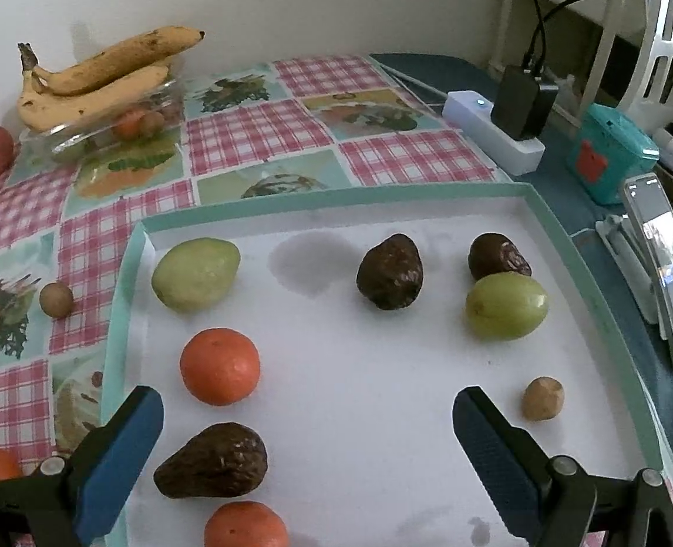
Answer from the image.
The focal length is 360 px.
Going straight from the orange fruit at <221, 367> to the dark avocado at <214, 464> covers 4.4 cm.
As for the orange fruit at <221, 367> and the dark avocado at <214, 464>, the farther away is the orange fruit.
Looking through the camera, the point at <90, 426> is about 15.8 cm away.
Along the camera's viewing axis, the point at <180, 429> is 16.2 cm out.
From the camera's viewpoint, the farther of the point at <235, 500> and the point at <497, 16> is the point at <497, 16>.
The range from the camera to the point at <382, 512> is 14.5 cm.
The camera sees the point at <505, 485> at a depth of 6.9 cm.
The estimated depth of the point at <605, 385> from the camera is 18.4 cm.
